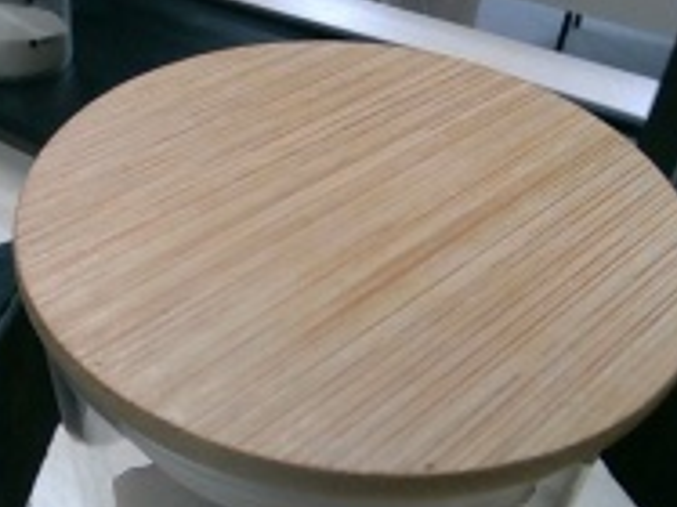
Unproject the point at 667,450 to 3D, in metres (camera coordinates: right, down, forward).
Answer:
(0.033, 0.020, 0.085)

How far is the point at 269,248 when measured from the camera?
0.225 feet

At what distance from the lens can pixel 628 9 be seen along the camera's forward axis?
62.73 inches

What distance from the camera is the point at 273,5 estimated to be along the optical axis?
1.747 ft

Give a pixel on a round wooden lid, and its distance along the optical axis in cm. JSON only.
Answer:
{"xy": [360, 269], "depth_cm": 6.8}

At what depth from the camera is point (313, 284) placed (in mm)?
66

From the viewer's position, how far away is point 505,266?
0.072 meters

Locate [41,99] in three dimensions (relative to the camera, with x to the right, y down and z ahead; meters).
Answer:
(-0.141, -0.073, 0.358)

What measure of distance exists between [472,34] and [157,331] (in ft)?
1.634

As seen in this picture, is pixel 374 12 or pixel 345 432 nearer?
pixel 345 432

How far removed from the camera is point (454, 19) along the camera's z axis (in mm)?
2159

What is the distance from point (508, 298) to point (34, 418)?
0.162ft

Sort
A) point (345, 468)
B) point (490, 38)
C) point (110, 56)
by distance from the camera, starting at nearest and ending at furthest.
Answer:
point (345, 468) < point (110, 56) < point (490, 38)

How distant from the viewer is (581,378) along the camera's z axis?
0.207 feet

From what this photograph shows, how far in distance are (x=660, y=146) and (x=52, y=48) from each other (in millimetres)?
290

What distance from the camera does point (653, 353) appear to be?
0.066m

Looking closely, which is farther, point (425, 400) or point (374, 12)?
point (374, 12)
